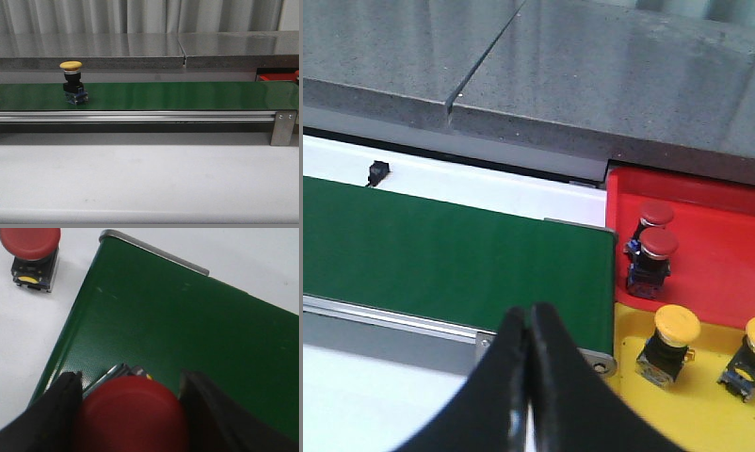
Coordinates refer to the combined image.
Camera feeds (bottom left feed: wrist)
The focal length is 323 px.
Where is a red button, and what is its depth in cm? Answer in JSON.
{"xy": [132, 430], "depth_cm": 10.1}
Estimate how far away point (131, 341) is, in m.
0.21
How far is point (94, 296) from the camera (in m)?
0.21
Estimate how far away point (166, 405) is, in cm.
10.5
